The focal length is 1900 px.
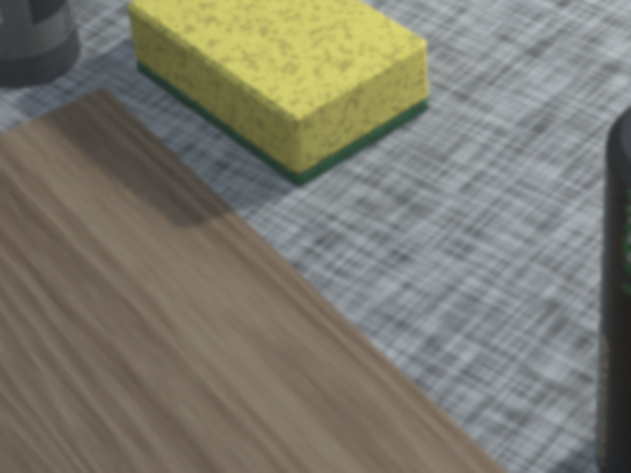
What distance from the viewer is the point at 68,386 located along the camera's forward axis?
643mm

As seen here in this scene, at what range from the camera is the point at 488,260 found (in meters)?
0.674

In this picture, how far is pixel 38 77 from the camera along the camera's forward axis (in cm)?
76.5

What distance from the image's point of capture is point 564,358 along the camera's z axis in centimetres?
63.6

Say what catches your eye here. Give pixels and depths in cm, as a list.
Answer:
- sponge (279, 59): 71.3 cm

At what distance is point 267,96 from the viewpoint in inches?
27.43
